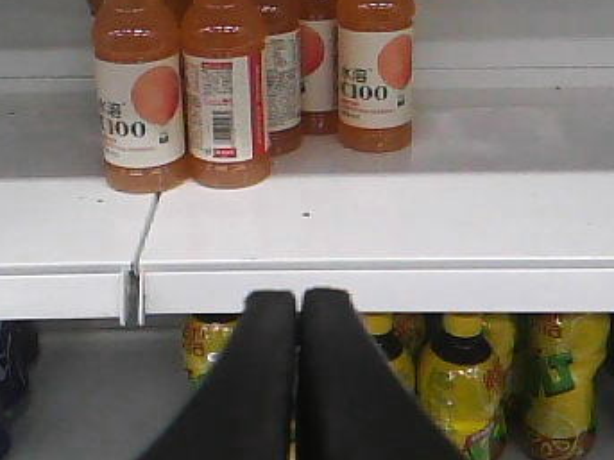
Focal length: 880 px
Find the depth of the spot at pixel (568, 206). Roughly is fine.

64 cm

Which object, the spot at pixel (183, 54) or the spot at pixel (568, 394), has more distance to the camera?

The spot at pixel (568, 394)

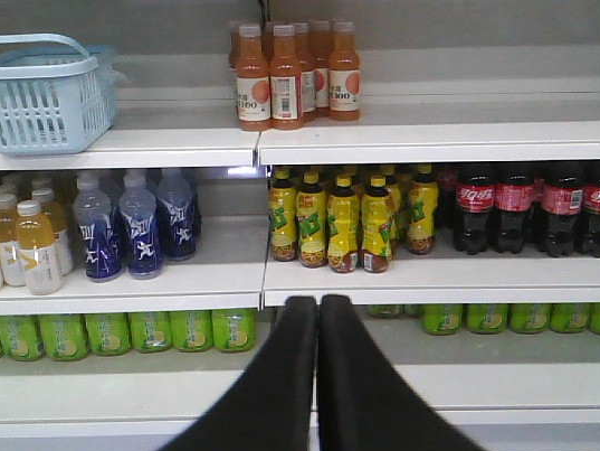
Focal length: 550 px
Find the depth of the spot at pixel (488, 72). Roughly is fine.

125 cm

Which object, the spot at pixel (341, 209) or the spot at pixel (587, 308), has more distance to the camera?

The spot at pixel (587, 308)

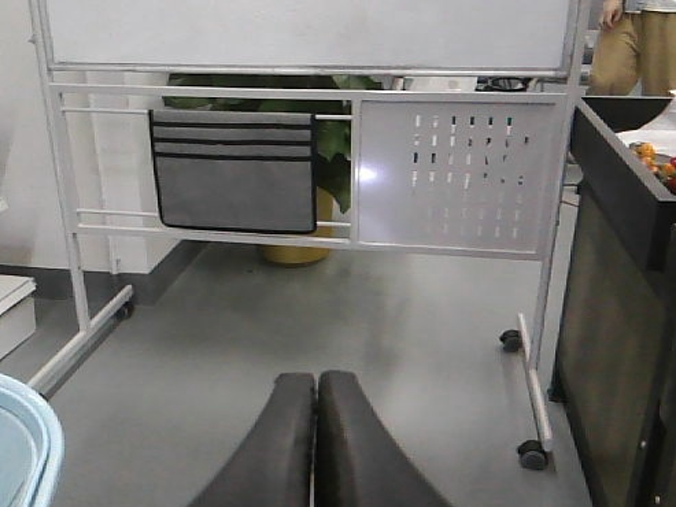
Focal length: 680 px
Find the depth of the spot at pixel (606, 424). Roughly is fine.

128 cm

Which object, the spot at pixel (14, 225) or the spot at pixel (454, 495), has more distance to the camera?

The spot at pixel (14, 225)

